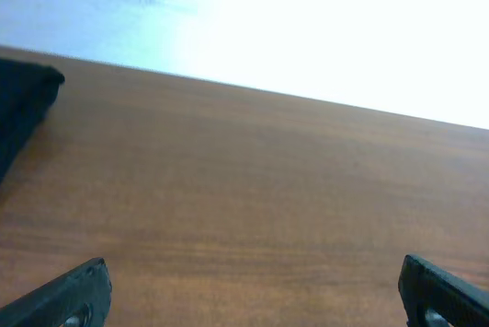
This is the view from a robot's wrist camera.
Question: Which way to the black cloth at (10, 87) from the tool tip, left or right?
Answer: I'd say left.

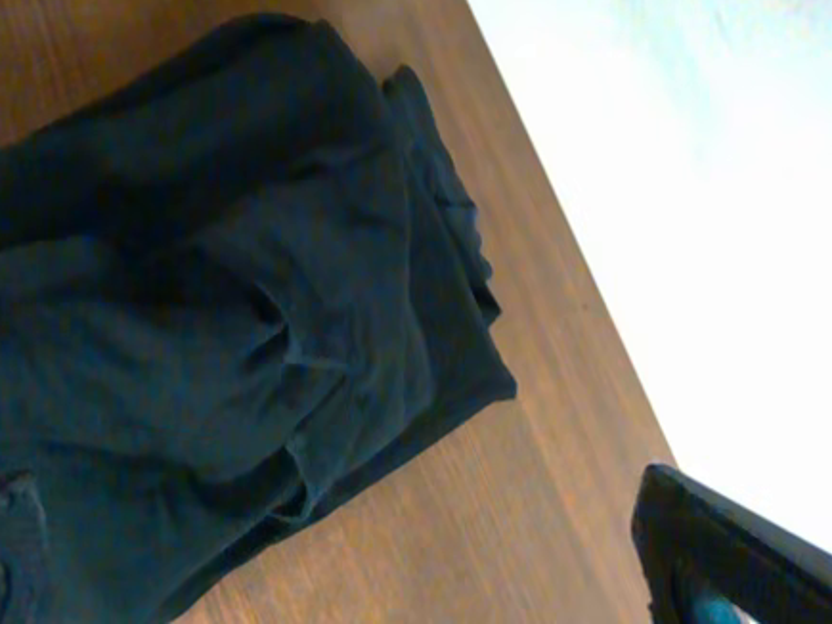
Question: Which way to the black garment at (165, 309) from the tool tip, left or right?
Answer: I'd say left.

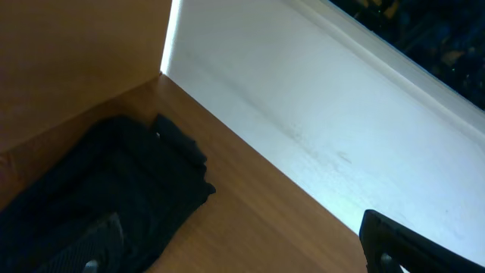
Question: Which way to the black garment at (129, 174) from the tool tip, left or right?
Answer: I'd say left.

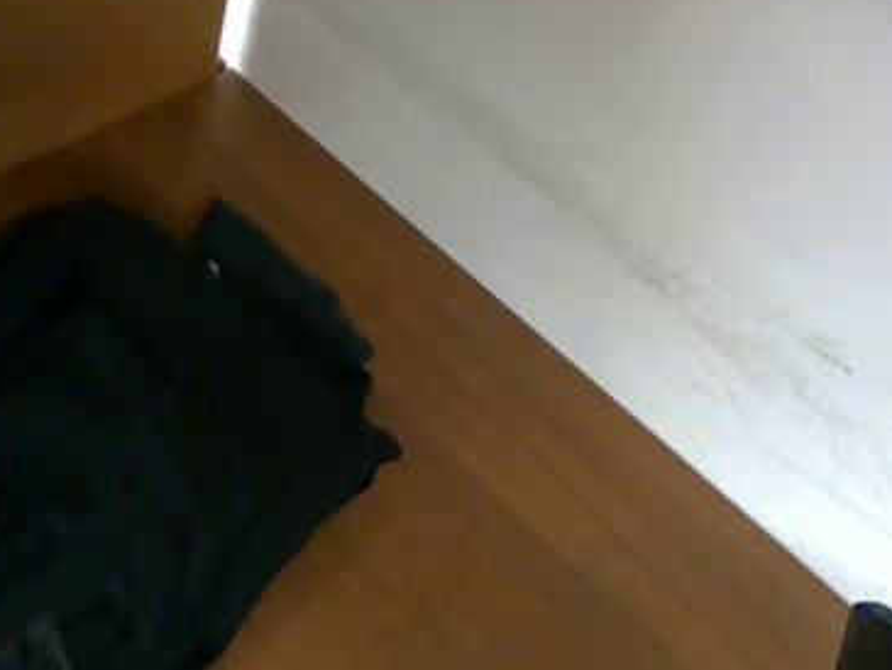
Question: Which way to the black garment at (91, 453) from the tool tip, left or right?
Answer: I'd say left.

